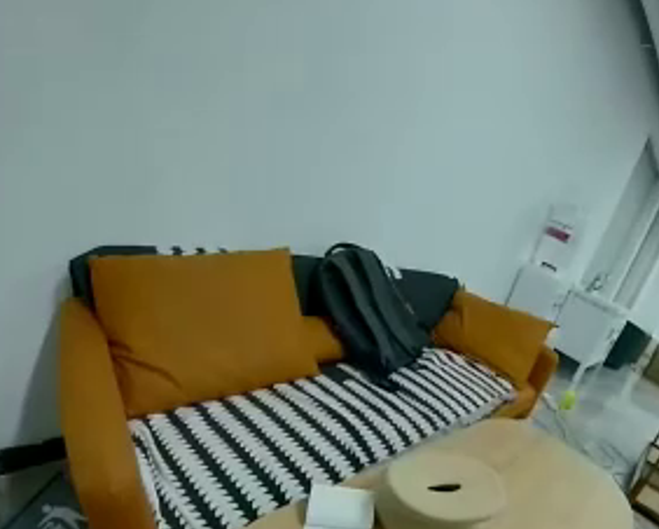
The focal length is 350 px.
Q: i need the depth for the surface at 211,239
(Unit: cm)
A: approx. 114 centimetres
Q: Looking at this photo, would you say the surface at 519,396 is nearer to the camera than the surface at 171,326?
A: no
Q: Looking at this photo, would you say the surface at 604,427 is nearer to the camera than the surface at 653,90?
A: yes
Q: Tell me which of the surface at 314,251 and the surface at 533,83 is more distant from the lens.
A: the surface at 533,83
